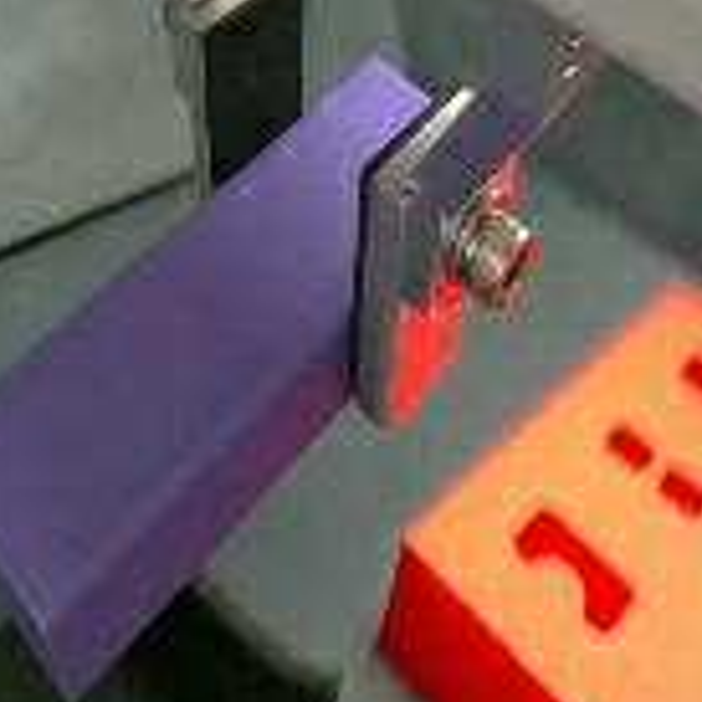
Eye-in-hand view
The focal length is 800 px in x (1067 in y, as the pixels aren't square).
1. how far is the spot at [550, 233] from the spot at [53, 69] in real life
Give it in mm.
327 mm
2. Of the spot at [53, 69] and the spot at [550, 233], which is a longer way from the camera?
the spot at [550, 233]
3. Next, the distance between the spot at [7, 53] and the spot at [238, 627]. Give it in mm.
319 mm
4. the depth at the spot at [238, 627], in mm?
241 mm
5. What depth does the camera see the spot at [53, 38] at, in mm?
463 mm
6. Estimate the distance from the camera to the spot at [351, 2]. Give it in mm.
635 mm
7. The spot at [2, 407] and the spot at [7, 53]: which of them is farther from the lens?
the spot at [7, 53]
8. Find the real distance, not the image one, between the spot at [53, 38] and the spot at [2, 407]. Give it in mm.
399 mm
